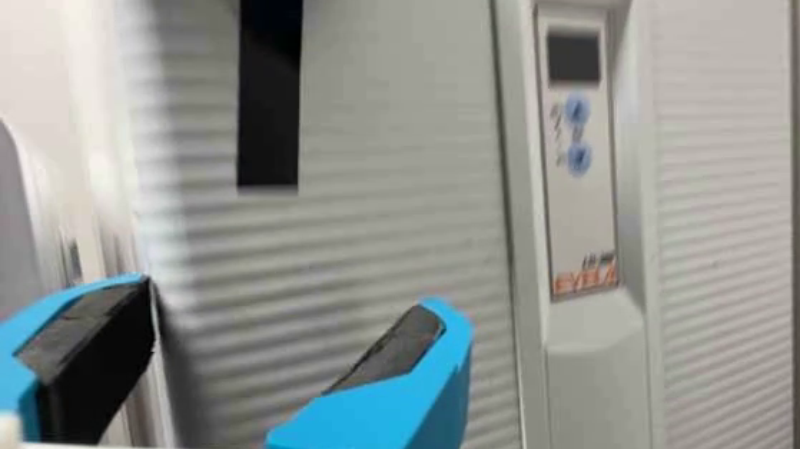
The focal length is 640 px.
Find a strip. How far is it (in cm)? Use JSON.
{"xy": [268, 76], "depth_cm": 20.3}
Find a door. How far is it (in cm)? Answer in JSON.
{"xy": [385, 230], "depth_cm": 22.6}
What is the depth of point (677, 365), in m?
0.303
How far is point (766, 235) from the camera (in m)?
0.332
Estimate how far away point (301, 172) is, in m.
0.210
